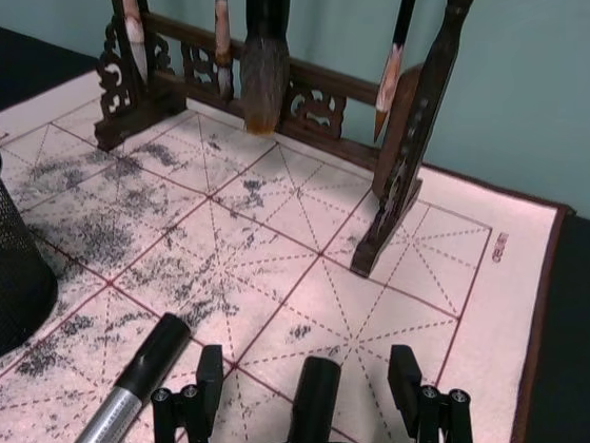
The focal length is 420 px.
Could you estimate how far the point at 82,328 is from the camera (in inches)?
9.26

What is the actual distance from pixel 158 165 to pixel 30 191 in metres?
0.10

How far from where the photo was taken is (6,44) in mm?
510

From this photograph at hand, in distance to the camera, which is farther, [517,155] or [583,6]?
[517,155]

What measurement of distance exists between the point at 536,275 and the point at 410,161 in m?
0.12

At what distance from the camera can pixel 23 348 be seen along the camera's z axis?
0.22m

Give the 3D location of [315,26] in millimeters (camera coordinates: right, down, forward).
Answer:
(18, -170, 363)

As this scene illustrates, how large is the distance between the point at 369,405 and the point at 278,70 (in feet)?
0.66

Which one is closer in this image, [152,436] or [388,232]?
[152,436]

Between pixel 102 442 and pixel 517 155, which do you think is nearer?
pixel 102 442

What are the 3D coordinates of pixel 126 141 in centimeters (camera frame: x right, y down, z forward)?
(-15.2, -7.2, 37.3)

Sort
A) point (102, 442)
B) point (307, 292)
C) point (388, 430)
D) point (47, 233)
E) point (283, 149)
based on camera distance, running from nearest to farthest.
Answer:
point (102, 442)
point (388, 430)
point (307, 292)
point (47, 233)
point (283, 149)

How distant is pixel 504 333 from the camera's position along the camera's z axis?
0.25m

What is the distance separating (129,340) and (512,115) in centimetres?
31.9

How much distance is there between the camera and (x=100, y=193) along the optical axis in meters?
0.32

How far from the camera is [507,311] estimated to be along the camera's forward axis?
0.863 feet

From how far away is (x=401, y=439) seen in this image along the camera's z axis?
0.20m

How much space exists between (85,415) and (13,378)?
4.7 cm

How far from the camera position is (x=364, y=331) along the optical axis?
24.7 centimetres

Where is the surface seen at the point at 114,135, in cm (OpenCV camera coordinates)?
(-15.8, -7.5, 36.0)

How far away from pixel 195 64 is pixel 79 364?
22.6 cm

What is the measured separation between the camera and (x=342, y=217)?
318 mm

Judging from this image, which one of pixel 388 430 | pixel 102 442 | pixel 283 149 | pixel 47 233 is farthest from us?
pixel 283 149
